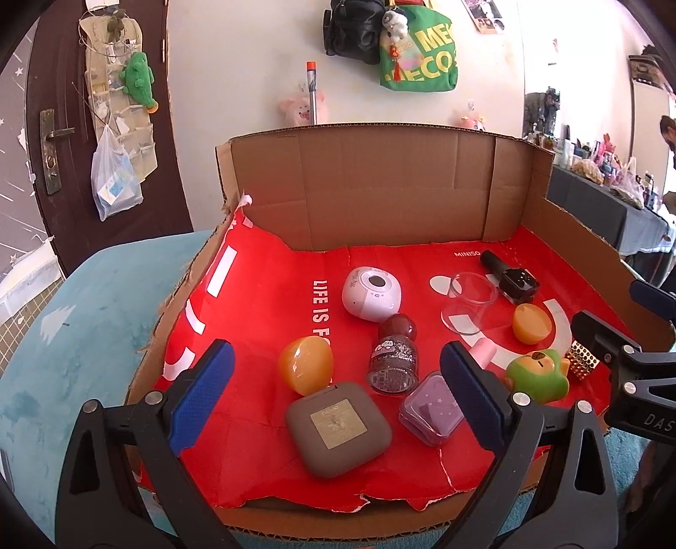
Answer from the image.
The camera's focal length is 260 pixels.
[request] How far is the spot at (x=230, y=247) from where the picture was taken? Measure in cm. Round it. Don't use digits.
[reply] Twenty-two centimetres
[request] Give the depth of the spot at (x=238, y=445) relative to the camera. Measure in cm. Round it. Don't use digits.
[reply] Eleven centimetres
[request] the depth at the spot at (x=266, y=210)? Measure in cm. Round it. Don't use digits.
[reply] Twenty-six centimetres
[request] Now determine: the spot at (x=234, y=128) or the spot at (x=339, y=175), which is farther from the camera?
[reply] The spot at (x=234, y=128)
[request] Not the pixel distance, the real one: how far is the spot at (x=230, y=247) from the spot at (x=234, y=128)? Measure in cm. Round it. Don't use digits.
[reply] One hundred six centimetres
[request] between the spot at (x=182, y=165) and the spot at (x=151, y=268) which is further from camera
[reply] The spot at (x=182, y=165)
[request] Estimate the true distance between the spot at (x=339, y=175) and the spot at (x=266, y=210). Measure in cm. Round it. Don't use digits.
[reply] Eight centimetres
